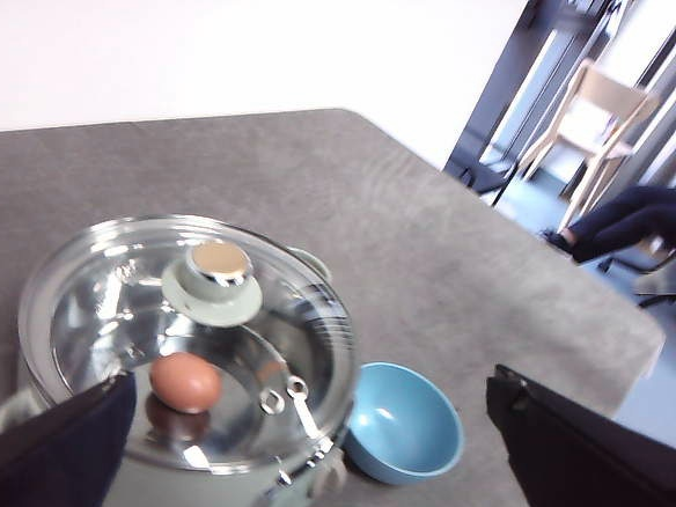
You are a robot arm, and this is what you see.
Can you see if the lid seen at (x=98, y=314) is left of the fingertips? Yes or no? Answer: yes
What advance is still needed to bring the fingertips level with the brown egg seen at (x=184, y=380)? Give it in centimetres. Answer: about 24.1 centimetres
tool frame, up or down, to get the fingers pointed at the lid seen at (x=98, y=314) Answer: down
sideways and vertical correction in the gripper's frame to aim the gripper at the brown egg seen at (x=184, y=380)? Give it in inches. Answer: left: 4.0 inches and down: 5.7 inches
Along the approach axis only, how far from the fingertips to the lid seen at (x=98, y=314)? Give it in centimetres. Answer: about 26.0 centimetres
